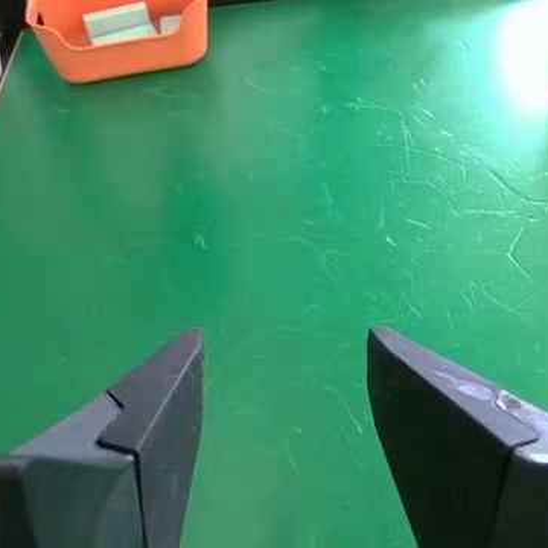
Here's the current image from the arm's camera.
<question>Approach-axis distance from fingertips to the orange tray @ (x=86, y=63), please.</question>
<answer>around 0.360 m</answer>
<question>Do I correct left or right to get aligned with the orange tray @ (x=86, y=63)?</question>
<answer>left</answer>
